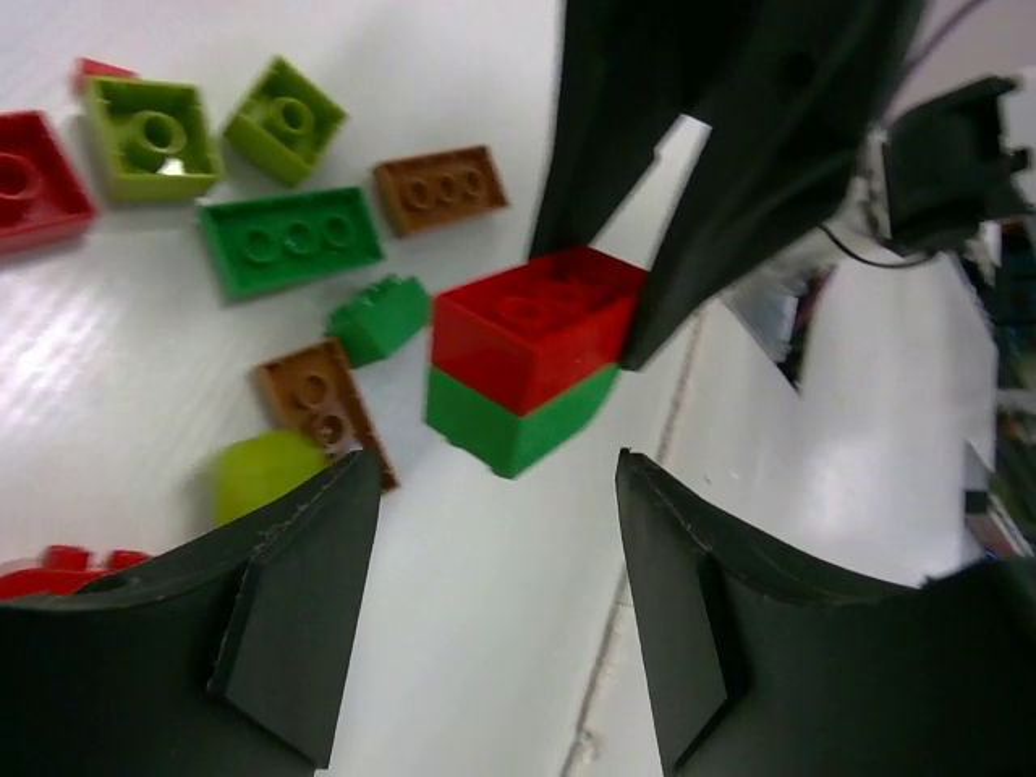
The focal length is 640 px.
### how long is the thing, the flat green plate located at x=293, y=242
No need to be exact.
About 0.06 m

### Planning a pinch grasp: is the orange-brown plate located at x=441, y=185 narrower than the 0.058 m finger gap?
Yes

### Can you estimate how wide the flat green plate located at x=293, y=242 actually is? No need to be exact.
About 0.03 m

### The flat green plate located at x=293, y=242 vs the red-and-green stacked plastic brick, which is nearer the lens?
The red-and-green stacked plastic brick

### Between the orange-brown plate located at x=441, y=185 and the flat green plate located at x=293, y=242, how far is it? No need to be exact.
About 0.08 m

